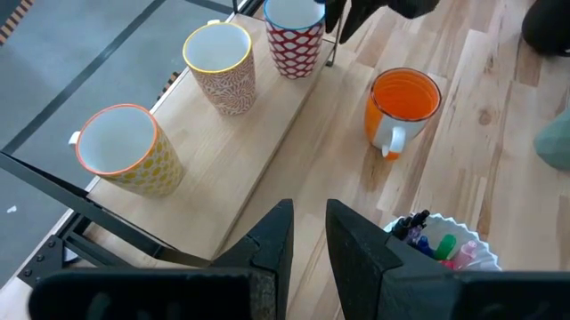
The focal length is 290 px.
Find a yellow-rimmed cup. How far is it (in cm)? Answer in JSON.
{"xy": [221, 58], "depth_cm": 39.2}
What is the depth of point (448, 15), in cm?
57.3
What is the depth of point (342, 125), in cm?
47.0
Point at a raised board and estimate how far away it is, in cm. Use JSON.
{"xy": [240, 169], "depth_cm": 39.6}
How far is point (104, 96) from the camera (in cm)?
163.2
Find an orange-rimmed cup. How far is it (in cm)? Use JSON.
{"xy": [125, 152], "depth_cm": 32.1}
